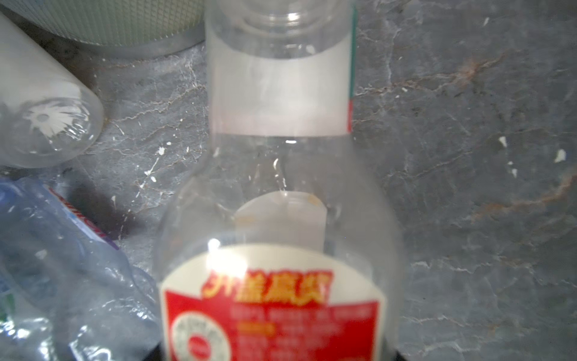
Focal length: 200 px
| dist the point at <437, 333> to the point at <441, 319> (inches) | 0.4 |
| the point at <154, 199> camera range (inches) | 5.9 |
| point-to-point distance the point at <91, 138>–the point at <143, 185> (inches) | 1.7 |
